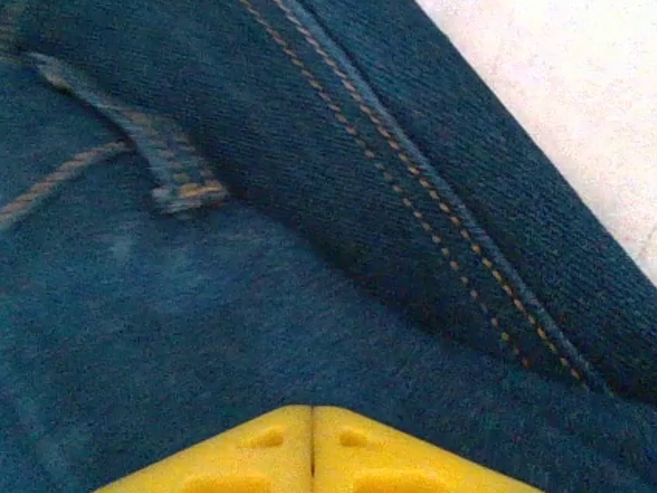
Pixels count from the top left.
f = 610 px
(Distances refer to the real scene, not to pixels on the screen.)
(1) For the log: distance between the spot at pixel (417,191) and the spot at pixel (6,374)? A rough figure will do.
Solution: 9 centimeters
(2) What is the distance between the camera and the spot at pixel (600,327)? A rough figure will do.
Solution: 11 centimeters
(3) The spot at pixel (14,329) — depth? A rough figure will do.
Solution: 12 centimeters
(4) How far away does the spot at pixel (606,259) sit from the point where this was shot? A rough figure will do.
Solution: 11 centimeters
(5) which one is more distant the spot at pixel (406,383) or the spot at pixel (515,96)
Solution: the spot at pixel (515,96)
(6) How far from the camera would you say the spot at pixel (6,374) is? A rough figure will do.
Solution: 12 centimeters
